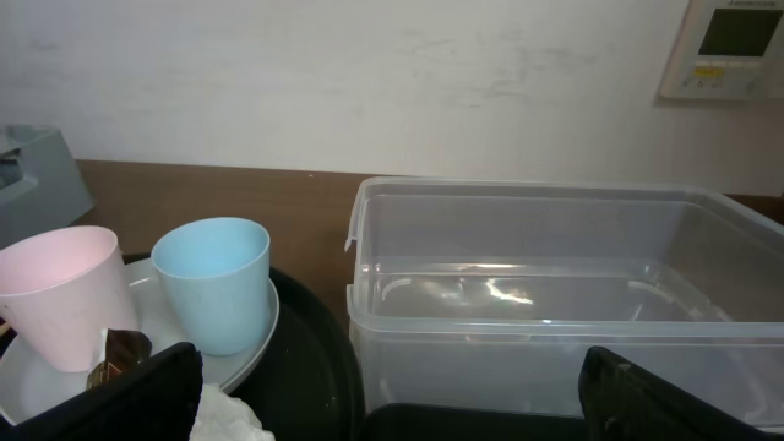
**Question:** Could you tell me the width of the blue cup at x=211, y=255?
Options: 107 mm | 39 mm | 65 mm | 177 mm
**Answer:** 65 mm

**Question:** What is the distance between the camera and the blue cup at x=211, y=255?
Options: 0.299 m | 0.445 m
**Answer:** 0.299 m

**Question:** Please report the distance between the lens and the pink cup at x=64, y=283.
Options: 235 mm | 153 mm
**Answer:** 235 mm

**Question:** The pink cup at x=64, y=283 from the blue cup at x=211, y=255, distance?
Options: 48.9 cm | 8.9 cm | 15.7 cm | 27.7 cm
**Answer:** 8.9 cm

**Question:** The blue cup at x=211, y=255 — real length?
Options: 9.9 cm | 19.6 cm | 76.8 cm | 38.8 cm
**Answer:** 9.9 cm

